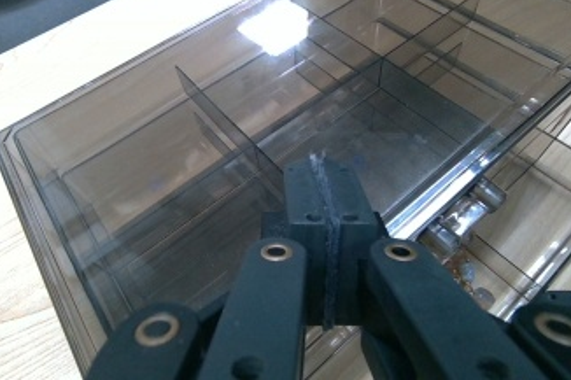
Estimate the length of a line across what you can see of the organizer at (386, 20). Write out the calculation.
Real span: about 25.7 cm
Opposite edges: (10, 190), (568, 120)
Span in the image = sqrt((568 - 10)^2 + (190 - 120)^2) = 562 px
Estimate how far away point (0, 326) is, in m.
0.209
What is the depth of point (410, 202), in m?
0.116
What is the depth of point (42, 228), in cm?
12.2
